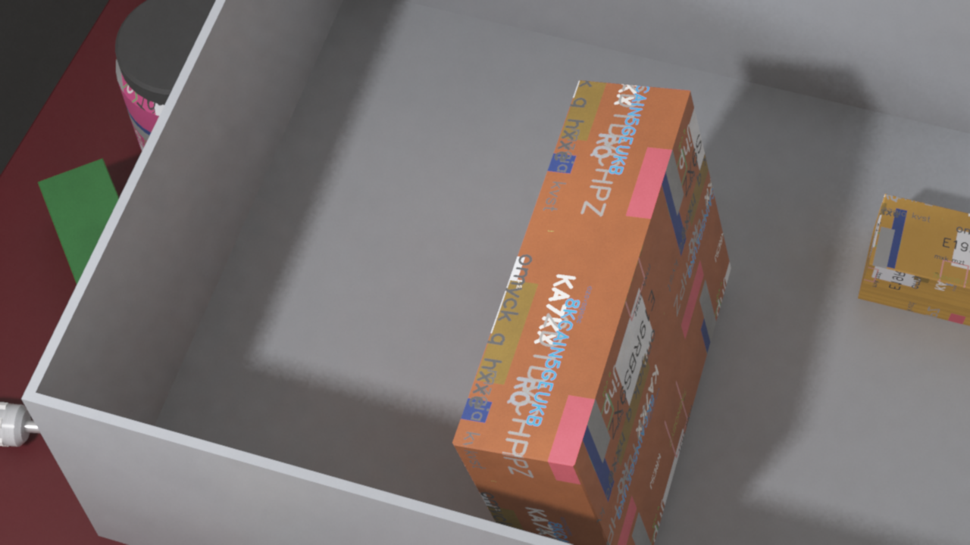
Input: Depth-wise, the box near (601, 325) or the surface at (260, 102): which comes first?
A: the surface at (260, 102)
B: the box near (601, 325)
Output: B: the box near (601, 325)
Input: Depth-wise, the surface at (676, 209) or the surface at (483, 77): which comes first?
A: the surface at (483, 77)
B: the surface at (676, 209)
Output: B: the surface at (676, 209)
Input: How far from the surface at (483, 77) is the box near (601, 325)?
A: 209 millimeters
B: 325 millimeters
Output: B: 325 millimeters
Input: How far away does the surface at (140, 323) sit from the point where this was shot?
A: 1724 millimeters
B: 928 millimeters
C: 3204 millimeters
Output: B: 928 millimeters
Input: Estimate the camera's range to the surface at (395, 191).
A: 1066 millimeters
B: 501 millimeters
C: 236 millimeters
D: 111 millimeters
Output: A: 1066 millimeters
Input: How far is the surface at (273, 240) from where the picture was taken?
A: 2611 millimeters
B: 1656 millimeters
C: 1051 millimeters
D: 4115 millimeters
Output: C: 1051 millimeters
